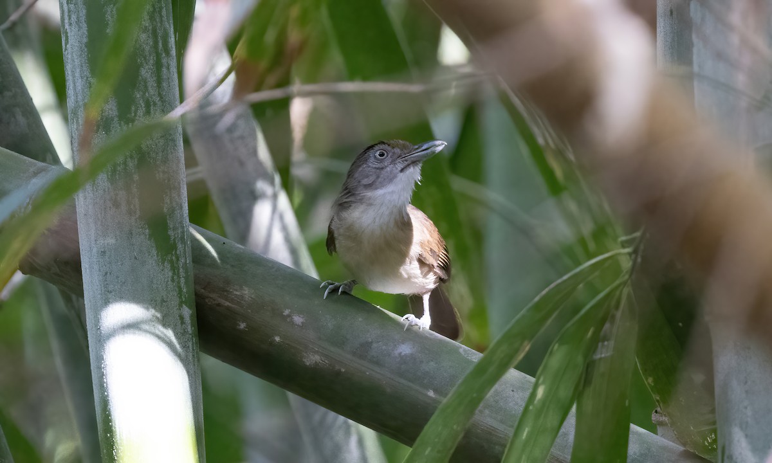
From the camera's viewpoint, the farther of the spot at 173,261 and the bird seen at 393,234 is the bird seen at 393,234.
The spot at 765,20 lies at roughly 0.348 m from the camera.
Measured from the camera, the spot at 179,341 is 0.389 m away.
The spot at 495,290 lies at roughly 0.648 m from the camera.
